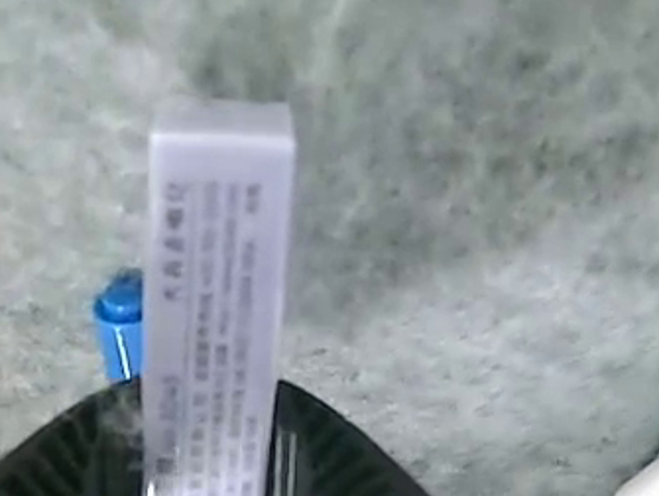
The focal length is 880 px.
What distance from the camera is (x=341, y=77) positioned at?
0.131 metres

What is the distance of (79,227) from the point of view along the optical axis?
142mm

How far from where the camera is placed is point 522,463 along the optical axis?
17.5 cm

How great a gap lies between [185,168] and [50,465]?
0.136 ft

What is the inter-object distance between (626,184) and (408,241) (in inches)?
1.36

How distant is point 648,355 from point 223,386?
0.086 metres

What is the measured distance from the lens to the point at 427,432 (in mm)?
169

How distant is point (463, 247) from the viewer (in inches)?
5.82

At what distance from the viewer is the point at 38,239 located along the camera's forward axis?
143mm

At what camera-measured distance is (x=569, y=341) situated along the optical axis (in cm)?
15.9

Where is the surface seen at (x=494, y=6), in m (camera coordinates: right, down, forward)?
(0.023, -0.034, 0.127)

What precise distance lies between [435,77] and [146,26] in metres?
0.042

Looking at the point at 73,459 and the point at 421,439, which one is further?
the point at 421,439

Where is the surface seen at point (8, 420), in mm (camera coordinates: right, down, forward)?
(-61, 33, 164)

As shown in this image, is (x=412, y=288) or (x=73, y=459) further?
(x=412, y=288)

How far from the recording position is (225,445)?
0.115m

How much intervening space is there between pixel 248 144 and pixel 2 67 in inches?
2.02

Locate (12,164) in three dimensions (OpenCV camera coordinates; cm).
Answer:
(-4.9, -1.3, 13.5)

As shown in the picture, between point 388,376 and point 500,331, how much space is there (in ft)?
0.070

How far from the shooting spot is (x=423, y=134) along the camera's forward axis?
5.39 inches
